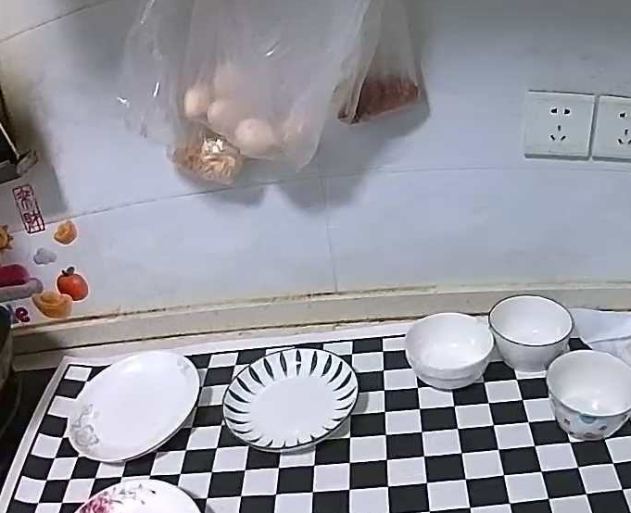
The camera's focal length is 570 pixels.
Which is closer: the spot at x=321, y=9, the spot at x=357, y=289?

the spot at x=321, y=9

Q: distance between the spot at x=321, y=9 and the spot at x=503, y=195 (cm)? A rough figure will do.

35 centimetres

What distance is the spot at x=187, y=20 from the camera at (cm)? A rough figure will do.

61 centimetres

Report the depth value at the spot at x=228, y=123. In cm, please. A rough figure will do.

64 centimetres

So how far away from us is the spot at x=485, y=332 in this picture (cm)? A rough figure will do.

68 centimetres

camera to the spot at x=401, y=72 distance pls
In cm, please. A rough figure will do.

64 centimetres

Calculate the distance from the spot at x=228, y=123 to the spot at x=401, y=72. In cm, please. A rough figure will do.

20 centimetres

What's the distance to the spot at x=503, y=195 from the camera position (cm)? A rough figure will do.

72 centimetres

